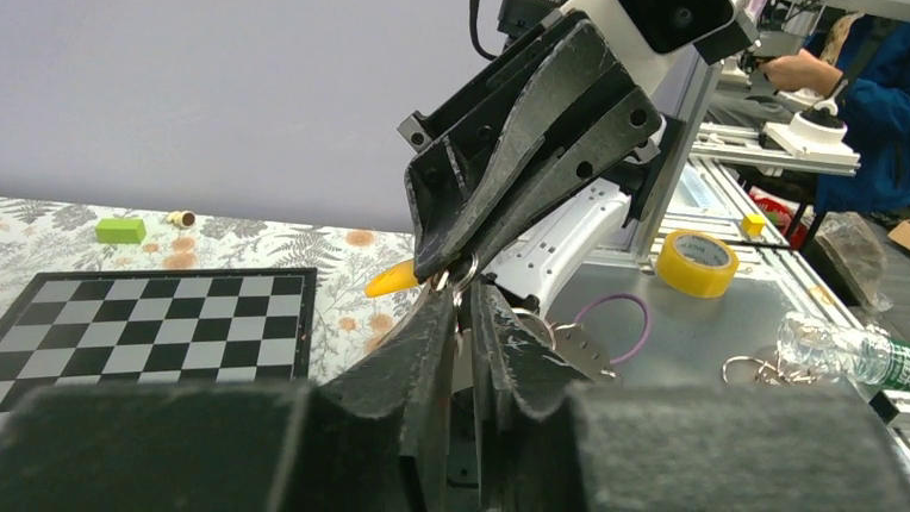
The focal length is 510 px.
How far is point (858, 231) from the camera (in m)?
2.01
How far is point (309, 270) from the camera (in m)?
0.65
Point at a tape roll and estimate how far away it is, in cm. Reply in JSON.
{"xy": [696, 262], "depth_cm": 74.4}
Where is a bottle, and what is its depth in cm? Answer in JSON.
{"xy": [858, 354], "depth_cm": 61.0}
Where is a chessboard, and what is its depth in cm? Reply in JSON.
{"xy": [167, 326], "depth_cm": 54.8}
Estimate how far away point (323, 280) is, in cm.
67.0
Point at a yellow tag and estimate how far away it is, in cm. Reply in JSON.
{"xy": [394, 280], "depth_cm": 20.1}
